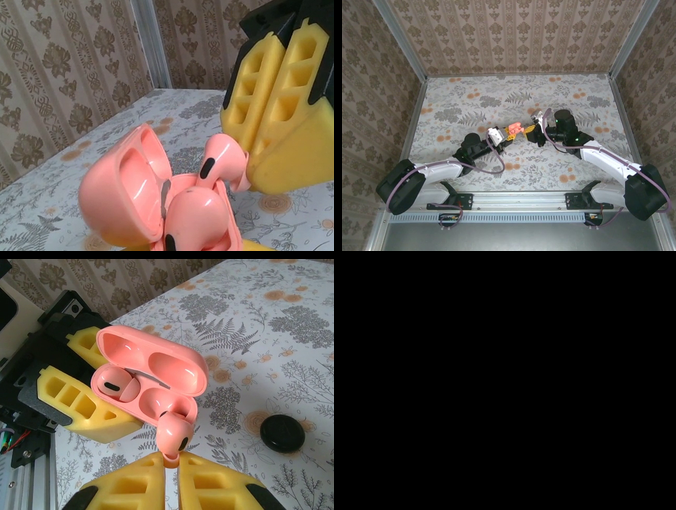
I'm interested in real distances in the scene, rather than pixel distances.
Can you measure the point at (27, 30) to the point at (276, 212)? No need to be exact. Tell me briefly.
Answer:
~554 millimeters
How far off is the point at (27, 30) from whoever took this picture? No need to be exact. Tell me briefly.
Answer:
It's 603 millimeters away.
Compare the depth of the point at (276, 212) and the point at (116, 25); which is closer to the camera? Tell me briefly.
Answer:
The point at (276, 212) sits closer.
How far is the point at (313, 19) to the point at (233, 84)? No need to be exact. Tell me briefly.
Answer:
approx 44 millimeters
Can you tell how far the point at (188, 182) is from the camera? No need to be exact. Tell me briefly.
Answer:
That's 96 millimeters.
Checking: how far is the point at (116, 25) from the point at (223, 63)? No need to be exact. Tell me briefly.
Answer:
The distance is about 287 millimeters.
